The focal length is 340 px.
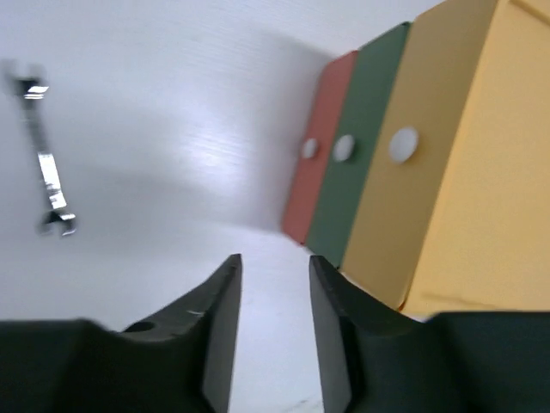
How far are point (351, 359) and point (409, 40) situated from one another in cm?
22.3

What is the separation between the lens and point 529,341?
0.108 ft

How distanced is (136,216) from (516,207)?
31.4 cm

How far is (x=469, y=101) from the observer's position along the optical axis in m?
0.173

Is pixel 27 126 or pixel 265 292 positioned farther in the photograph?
pixel 265 292

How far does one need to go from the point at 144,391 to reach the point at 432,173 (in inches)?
6.79

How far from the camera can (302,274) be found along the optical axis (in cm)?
40.3

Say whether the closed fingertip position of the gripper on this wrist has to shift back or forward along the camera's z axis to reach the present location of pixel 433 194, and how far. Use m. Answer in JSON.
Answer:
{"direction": "forward", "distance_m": 0.030}

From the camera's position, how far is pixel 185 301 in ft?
0.308

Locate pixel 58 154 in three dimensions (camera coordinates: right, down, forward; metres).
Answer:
(-0.201, -0.050, 0.306)

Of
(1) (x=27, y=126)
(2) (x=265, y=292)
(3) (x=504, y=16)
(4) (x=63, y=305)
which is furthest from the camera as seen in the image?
(2) (x=265, y=292)

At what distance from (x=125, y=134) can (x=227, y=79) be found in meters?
0.114

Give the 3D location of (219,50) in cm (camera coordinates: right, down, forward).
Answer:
(-5.9, -15.8, 33.5)

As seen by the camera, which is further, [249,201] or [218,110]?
[249,201]

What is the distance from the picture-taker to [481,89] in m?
0.176

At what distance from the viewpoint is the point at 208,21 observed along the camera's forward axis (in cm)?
32.7

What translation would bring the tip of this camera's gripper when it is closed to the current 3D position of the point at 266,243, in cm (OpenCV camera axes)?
(-1.2, 1.5, 23.4)

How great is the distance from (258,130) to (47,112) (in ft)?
0.637

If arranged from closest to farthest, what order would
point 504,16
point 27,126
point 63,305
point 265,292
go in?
1. point 504,16
2. point 27,126
3. point 63,305
4. point 265,292

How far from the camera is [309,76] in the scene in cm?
36.7

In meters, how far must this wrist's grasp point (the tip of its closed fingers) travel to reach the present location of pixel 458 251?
0.110

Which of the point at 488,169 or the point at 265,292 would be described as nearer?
the point at 488,169

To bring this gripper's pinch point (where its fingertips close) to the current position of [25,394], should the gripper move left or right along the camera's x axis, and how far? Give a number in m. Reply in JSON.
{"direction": "left", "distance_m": 0.021}

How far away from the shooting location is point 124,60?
310 millimetres

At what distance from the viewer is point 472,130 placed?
0.585 feet

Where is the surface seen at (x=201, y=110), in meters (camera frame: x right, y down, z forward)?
(-0.078, -0.099, 0.338)

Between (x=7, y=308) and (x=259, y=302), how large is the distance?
0.803 ft
